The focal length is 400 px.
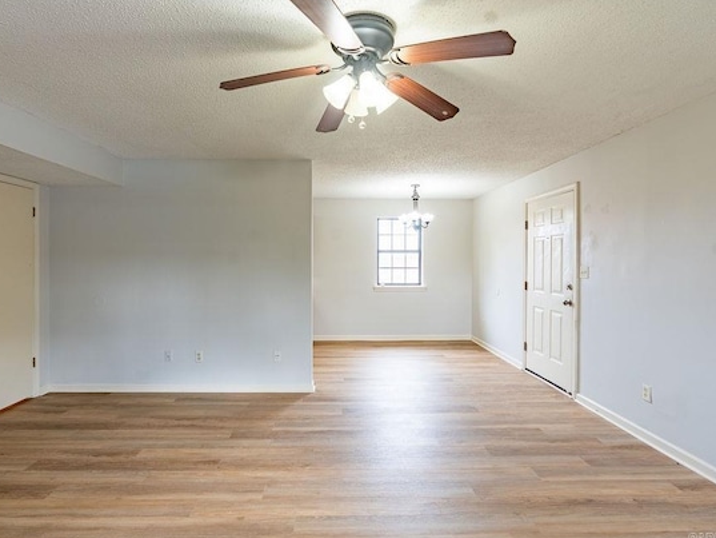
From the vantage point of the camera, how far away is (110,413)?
11.6 ft

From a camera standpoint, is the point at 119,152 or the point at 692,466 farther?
the point at 119,152

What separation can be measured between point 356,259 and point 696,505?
5093mm

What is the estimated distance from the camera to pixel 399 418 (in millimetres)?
3524

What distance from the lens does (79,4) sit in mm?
1581

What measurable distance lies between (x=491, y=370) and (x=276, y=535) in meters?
3.68

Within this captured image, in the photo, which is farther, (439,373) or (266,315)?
(439,373)

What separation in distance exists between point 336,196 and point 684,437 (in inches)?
200

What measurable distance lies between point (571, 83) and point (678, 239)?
1371mm

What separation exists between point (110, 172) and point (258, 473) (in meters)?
3.09

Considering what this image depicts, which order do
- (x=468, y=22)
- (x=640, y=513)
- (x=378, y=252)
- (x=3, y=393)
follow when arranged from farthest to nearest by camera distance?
(x=378, y=252) → (x=3, y=393) → (x=640, y=513) → (x=468, y=22)

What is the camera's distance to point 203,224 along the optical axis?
4123 millimetres

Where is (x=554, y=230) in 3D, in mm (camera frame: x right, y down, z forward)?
(2101, -418, 4379)

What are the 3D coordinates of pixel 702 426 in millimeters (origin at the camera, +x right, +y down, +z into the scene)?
(2192, 1003, 2648)

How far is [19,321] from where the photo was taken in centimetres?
371

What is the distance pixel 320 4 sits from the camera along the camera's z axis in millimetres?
1239

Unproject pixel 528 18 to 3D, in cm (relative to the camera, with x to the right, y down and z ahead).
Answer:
(73, -108, 174)

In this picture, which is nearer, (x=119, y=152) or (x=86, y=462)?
(x=86, y=462)

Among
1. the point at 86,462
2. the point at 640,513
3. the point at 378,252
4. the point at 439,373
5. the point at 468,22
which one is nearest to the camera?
the point at 468,22

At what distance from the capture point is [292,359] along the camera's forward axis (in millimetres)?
4165

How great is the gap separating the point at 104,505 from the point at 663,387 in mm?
3704

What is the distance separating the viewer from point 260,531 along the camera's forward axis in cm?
205

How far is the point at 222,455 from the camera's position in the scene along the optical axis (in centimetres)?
281
